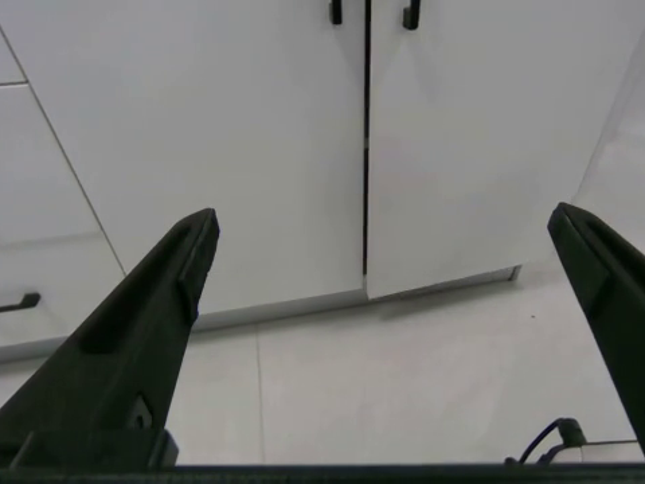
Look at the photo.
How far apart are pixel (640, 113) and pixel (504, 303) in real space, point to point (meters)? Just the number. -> 1.05
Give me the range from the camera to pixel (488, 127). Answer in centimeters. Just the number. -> 61
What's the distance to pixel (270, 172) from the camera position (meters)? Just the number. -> 0.62
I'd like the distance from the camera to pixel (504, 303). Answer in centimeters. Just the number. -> 87
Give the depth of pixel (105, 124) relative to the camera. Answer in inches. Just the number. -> 22
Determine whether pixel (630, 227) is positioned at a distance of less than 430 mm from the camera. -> No.
